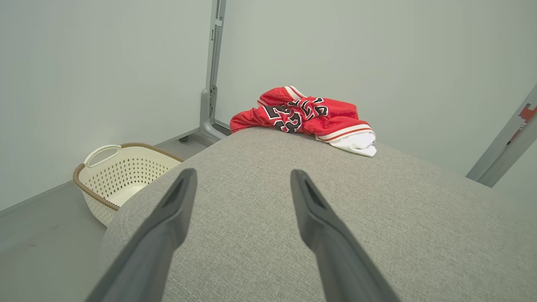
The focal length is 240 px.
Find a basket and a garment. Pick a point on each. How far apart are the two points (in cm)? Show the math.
Basket: pixel (124, 174), depth ~ 73.7 cm
Garment: pixel (304, 115), depth ~ 46.0 cm
Gap across the image ~ 49.7 cm
Depth gap = 73.7 - 46.0 = 27.7 cm
Straight-line distance = sqrt(gap across the image**2 + depth gap**2) = sqrt(49.7**2 + 27.7**2) = 56.9 cm
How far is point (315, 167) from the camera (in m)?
0.372
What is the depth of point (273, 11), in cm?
80.3
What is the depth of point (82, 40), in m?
0.530
